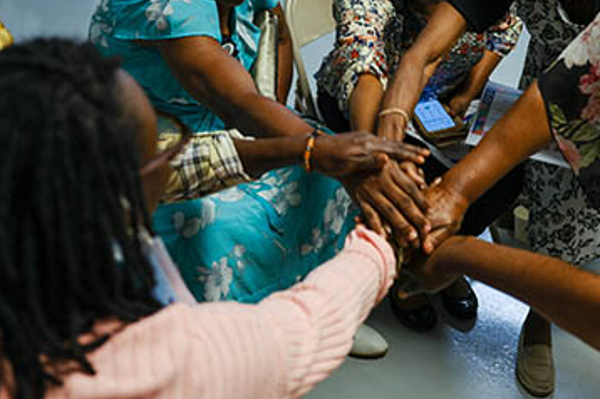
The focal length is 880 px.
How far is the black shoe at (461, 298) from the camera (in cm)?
278.6
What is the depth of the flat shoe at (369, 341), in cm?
260.5
